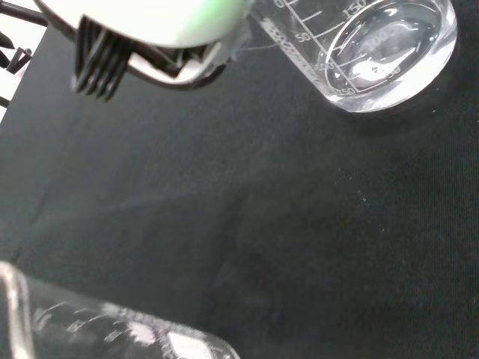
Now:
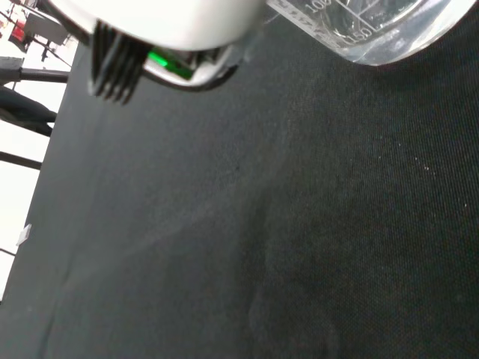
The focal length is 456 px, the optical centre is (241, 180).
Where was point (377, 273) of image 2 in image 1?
[318, 263]
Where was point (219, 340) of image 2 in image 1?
[189, 291]
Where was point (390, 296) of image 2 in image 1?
[323, 279]
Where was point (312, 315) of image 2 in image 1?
[266, 283]
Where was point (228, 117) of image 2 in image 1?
[221, 117]
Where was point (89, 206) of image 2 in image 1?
[68, 157]
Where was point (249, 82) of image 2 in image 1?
[244, 93]
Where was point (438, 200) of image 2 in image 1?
[368, 222]
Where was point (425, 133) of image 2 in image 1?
[369, 175]
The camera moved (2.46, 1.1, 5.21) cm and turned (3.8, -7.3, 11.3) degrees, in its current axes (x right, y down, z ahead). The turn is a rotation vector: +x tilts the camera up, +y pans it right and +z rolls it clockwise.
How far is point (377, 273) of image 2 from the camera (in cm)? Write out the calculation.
Match in image 1: (318, 263)
Lens distortion: small
Corrected for the turn = (318, 263) rotated by (-3.8, 7.3, -11.3) degrees = (399, 274)
Shift in x = 399 - 377 = 22 px
Pixels from centre = 399 - 241 = 158 px
Depth = (focal length * move right - pixels from centre * move ahead) / shift = (456 * 2.46 - 158 * 5.21) / 22 = (1121.76 - 823.18) / 22 = 298.58 / 22 = 13.6 cm
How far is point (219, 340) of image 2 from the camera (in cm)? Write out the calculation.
Match in image 1: (189, 291)
Lens distortion: small
Corrected for the turn = (189, 291) rotated by (-3.8, 7.3, -11.3) degrees = (273, 326)
Shift in x = 273 - 219 = 54 px
Pixels from centre = 273 - 241 = 32 px
Depth = (focal length * move right - pixels from centre * move ahead) / shift = (456 * 2.46 - 32 * 5.21) / 54 = (1121.76 - 166.72) / 54 = 955.04 / 54 = 17.7 cm
